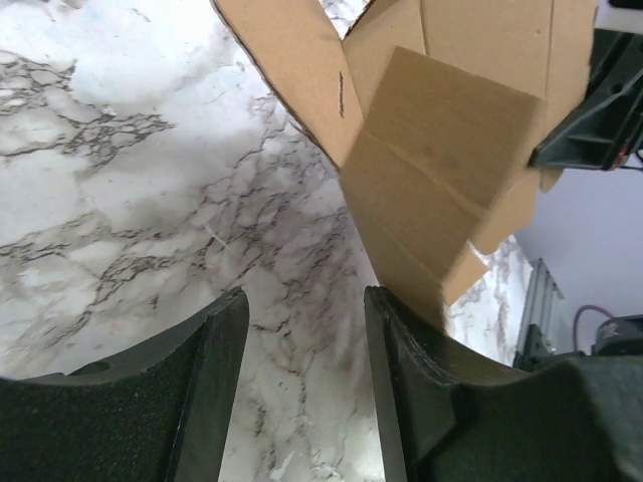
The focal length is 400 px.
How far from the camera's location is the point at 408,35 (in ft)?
0.602

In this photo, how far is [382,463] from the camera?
0.264 m

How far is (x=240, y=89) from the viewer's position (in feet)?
0.995

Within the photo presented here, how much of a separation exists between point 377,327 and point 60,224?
0.151m

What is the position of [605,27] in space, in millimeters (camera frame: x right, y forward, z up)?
(220, 306, 172)

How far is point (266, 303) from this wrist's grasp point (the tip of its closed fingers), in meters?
0.101

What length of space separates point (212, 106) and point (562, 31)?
0.231 metres

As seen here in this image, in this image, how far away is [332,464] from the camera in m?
0.234

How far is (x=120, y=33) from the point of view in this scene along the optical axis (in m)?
0.240

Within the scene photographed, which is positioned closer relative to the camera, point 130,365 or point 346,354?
point 130,365

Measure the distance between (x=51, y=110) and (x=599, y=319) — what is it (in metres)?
0.866

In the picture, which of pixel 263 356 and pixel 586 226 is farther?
pixel 586 226

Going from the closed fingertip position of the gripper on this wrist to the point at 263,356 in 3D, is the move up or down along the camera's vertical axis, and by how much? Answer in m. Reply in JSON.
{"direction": "down", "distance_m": 0.046}

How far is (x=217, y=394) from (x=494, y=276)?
20.59 inches

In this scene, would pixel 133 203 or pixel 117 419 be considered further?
pixel 133 203

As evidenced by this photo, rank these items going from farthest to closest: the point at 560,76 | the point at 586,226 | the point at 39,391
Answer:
the point at 586,226
the point at 560,76
the point at 39,391

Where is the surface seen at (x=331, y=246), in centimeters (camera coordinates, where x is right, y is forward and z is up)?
(0.5, 31.1, 0.0)

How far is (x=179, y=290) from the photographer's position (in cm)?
20.6

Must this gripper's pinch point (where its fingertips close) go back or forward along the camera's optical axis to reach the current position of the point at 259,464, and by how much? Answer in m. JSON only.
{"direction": "forward", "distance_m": 0.053}

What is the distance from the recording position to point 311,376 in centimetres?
24.9

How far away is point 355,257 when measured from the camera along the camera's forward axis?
33.0cm

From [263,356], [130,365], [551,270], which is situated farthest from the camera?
[551,270]

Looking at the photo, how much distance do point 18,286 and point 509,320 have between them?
0.540 meters

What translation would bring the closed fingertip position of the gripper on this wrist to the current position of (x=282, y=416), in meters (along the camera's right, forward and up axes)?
(-0.017, 0.073, -0.078)

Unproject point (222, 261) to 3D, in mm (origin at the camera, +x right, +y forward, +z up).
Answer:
(-61, 232, -9)

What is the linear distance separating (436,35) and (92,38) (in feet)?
0.630

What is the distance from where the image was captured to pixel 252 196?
0.270 m
